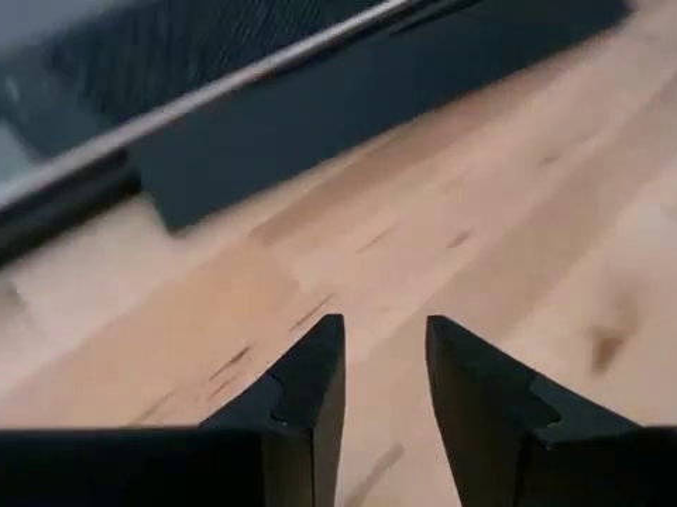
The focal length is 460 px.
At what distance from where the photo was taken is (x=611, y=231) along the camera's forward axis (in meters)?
0.274

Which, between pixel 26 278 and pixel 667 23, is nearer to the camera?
pixel 26 278

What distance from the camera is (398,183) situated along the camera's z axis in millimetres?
262

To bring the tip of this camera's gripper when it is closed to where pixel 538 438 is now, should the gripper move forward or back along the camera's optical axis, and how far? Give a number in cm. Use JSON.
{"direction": "back", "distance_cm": 5.3}

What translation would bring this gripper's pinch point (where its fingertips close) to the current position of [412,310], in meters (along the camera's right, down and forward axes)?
(0.024, 0.008, 0.117)

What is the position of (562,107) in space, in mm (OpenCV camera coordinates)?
(158, -103, 318)

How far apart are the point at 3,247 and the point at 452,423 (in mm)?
206

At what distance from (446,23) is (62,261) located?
0.296m

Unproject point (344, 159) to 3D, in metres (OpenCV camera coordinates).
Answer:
(0.004, -0.054, 0.263)

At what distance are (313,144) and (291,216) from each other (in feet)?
0.165

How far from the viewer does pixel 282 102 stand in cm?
27.0

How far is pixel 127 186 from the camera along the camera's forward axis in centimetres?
22.8

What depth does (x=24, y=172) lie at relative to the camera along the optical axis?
220 mm

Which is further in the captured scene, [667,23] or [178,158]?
[667,23]

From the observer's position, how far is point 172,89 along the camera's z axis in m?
0.260

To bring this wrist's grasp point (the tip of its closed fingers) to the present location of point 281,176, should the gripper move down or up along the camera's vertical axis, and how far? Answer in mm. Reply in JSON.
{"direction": "up", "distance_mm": 62}

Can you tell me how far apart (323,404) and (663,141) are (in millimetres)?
363

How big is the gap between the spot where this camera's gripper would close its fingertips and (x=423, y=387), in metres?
0.111

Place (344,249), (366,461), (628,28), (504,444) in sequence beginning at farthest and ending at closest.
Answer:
(628,28) > (344,249) > (366,461) > (504,444)

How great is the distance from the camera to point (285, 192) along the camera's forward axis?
0.245 meters

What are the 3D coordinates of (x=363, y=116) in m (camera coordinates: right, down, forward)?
(0.015, -0.084, 0.279)

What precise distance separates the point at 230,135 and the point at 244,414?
21.6 cm

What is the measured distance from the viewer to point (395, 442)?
19.4 centimetres

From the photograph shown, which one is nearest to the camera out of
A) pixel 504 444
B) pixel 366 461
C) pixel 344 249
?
pixel 504 444

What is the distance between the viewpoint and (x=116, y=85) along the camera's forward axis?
258 millimetres

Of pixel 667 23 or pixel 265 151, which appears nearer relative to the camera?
pixel 265 151

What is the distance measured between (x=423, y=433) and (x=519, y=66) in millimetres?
269
